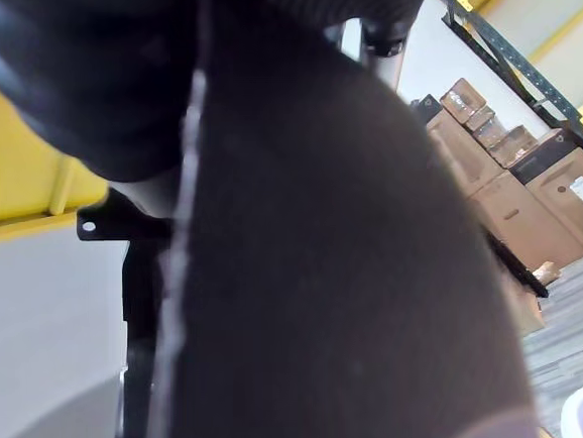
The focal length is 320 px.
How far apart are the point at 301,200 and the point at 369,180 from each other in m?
0.016

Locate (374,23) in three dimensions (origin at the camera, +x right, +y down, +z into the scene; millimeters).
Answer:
(17, -41, 69)

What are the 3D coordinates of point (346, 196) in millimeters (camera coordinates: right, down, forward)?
(11, -5, 65)

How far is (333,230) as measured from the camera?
63 millimetres

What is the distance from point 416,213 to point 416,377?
3.2 cm

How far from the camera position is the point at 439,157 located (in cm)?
8.0

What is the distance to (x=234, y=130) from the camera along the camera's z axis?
0.057 meters

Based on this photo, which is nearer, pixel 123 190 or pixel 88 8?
pixel 88 8

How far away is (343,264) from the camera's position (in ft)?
0.202

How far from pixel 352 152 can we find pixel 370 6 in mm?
28

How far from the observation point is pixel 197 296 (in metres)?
0.055

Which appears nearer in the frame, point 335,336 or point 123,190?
point 335,336

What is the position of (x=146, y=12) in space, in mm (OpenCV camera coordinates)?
(-21, -30, 48)

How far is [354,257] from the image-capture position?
63mm

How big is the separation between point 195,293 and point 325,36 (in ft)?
0.183

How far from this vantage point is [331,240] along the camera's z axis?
0.206 feet

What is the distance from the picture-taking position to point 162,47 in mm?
51

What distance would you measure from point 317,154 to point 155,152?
1.33 inches

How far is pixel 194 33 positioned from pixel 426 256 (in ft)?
0.191

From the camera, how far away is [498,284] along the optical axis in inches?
2.94
